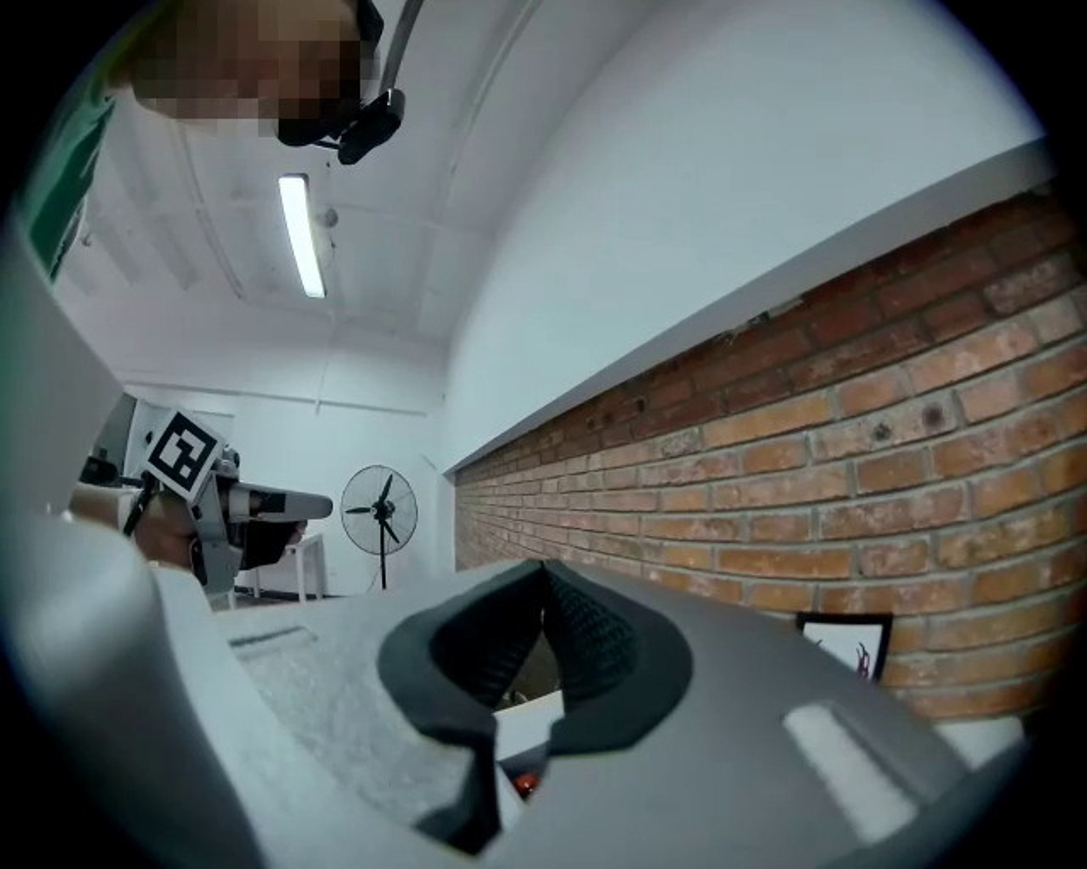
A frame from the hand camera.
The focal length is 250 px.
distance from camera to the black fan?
Roughly 1951 mm.
